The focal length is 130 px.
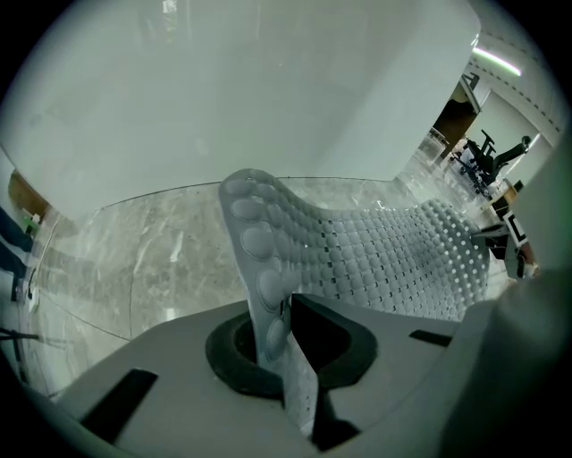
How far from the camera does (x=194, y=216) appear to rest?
9.56 inches

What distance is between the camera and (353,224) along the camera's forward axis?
272mm

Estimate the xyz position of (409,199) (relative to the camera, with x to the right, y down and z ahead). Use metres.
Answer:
(0.407, -0.090, 0.353)

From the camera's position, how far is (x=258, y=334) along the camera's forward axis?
0.225ft

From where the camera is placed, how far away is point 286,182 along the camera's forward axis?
12.33 inches

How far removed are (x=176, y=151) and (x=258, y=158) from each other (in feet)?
0.56

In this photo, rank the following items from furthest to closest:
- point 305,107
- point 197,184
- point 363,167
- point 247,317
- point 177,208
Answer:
point 363,167 > point 197,184 > point 177,208 > point 305,107 > point 247,317

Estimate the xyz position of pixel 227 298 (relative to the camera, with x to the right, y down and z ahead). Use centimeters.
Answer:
(-9.2, 10.9, 18.1)

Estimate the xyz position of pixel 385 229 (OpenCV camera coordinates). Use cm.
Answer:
(23.1, 0.6, 27.6)

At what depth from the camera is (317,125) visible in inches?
8.68

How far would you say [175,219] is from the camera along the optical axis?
0.23 meters

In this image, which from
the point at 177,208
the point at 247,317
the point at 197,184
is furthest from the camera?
the point at 197,184

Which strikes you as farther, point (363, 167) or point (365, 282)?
point (363, 167)

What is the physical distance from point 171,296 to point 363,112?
488mm

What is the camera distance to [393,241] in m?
0.26

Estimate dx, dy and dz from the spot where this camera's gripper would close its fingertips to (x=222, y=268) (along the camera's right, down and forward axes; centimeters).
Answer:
(-11.3, 1.5, 9.2)

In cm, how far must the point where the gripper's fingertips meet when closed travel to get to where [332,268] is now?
13.0

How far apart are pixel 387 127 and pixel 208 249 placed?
0.46m

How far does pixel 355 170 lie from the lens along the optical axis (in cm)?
33.1

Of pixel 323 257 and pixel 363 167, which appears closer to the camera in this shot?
pixel 323 257

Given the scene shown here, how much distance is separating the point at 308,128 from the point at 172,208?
33.5cm

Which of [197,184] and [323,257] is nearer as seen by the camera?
[323,257]

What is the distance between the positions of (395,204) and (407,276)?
212mm

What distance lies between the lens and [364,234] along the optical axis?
0.26 metres

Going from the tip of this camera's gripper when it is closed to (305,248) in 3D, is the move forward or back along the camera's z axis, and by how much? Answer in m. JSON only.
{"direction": "forward", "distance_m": 0.104}

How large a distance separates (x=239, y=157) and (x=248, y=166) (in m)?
0.03

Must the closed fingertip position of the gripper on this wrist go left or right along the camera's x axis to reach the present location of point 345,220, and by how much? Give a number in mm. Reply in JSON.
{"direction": "right", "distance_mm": 116}
